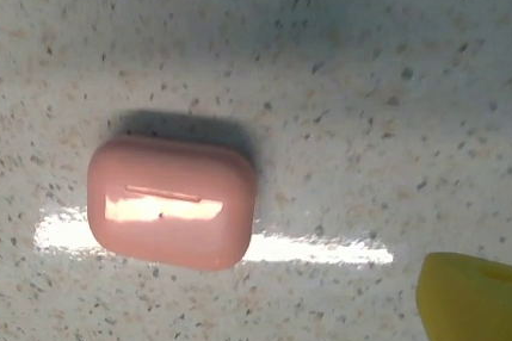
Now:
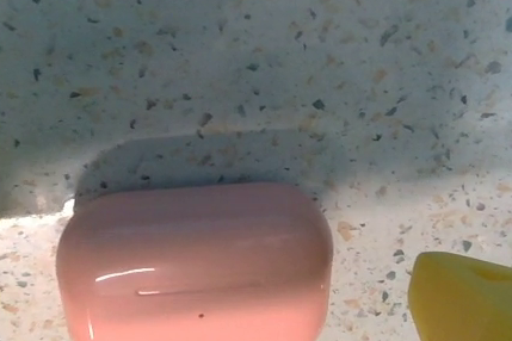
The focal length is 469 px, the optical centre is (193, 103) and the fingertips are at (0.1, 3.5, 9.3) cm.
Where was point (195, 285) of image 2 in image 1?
[159, 190]
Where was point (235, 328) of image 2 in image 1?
[180, 231]
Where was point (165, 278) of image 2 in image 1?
[144, 184]
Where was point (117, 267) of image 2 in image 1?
[118, 170]
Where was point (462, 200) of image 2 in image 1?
[369, 198]
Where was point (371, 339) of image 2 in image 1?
[295, 294]
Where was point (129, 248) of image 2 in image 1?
[128, 162]
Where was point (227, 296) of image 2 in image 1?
[177, 204]
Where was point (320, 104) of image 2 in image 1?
[268, 105]
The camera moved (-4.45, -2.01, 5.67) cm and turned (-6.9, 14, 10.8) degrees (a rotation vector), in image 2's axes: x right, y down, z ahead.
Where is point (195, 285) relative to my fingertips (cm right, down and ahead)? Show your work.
In image 1: (159, 190)
Lens distortion: small
Corrected for the turn = (159, 190) rotated by (6.9, -14, -10.8) degrees = (54, 151)
Shift in x = 54 - 195 = -141 px
Pixels from centre = 54 - 193 = -139 px
Depth = (focal length * move right - pixels from centre * move ahead) / shift = (469 * (-4.45) - (-139) * 5.67) / (-141) = (-2087.05 - (-788.13)) / (-141) = -1298.92 / (-141) = 9.2 cm
Right of the camera = (x - centre x) * depth / focal length = (195 - 193) * 9.2 / 469 = 0.0 cm
Down from the camera = (y - centre y) * depth / focal length = (285 - 103) * 9.2 / 469 = 3.6 cm
From the fingertips = (right, down, depth) - fingertips = (0.0, 3.6, 9.2) - (0.1, 3.5, 9.3) = (-0.1, 0.1, -0.1) cm
If I closed now, would that point be between the fingertips? yes
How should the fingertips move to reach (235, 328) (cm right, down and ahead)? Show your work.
In image 1: (180, 231)
Lens distortion: small
Corrected for the turn = (180, 231) rotated by (6.9, -14, -10.8) degrees = (84, 186)
Shift in x = 84 - 235 = -151 px
Pixels from centre = 84 - 193 = -109 px
Depth = (focal length * move right - pixels from centre * move ahead) / shift = (469 * (-4.45) - (-109) * 5.67) / (-151) = (-2087.05 - (-618.03)) / (-151) = -1469.02 / (-151) = 9.7 cm
Right of the camera = (x - centre x) * depth / focal length = (235 - 193) * 9.7 / 469 = 0.9 cm
Down from the camera = (y - centre y) * depth / focal length = (328 - 103) * 9.7 / 469 = 4.7 cm
From the fingertips = (right, down, depth) - fingertips = (0.9, 4.7, 9.7) - (0.1, 3.5, 9.3) = (0.8, 1.2, 0.4) cm
If I closed now, would that point be between the fingertips? maybe
